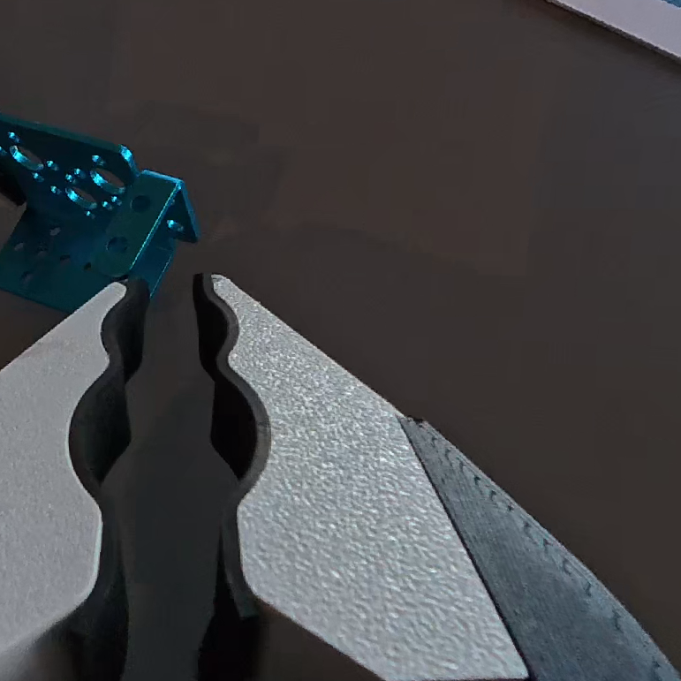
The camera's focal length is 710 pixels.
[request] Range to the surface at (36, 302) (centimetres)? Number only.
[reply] 15.7
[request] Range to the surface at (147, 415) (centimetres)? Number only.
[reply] 16.1
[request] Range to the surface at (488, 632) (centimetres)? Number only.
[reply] 7.3
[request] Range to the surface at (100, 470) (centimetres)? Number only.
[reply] 10.1
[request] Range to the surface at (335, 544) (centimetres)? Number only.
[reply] 7.9
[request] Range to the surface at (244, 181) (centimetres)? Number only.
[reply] 19.1
